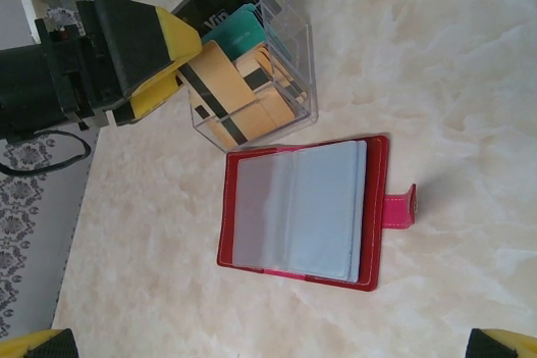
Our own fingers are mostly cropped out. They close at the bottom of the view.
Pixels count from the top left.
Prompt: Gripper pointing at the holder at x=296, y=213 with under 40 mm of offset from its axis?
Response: nope

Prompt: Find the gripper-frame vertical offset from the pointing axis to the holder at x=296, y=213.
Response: down: 71 mm

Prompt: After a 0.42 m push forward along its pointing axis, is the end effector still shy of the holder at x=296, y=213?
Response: nope

